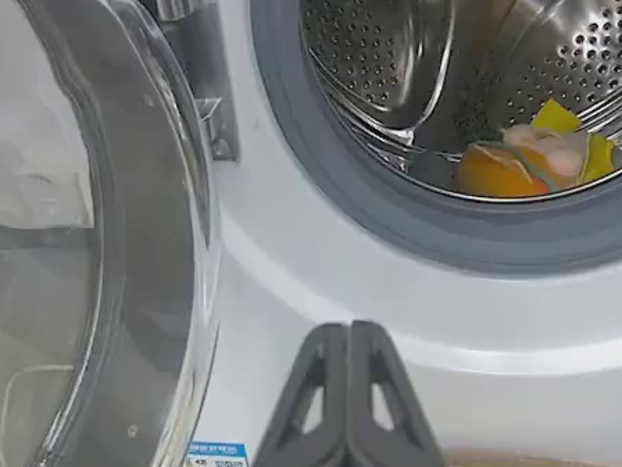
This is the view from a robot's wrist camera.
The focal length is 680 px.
Q1. How far into the scene is point (428, 60), counting from the camera in centimetres? Answer in JSON.
A1. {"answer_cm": 79}

Q2. How far does the camera sit from point (339, 17) in centimetres? Answer in JSON.
A2. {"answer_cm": 77}

Q3. distance camera point (490, 203)
Answer in centimetres. Answer in JSON.
A3. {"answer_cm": 51}

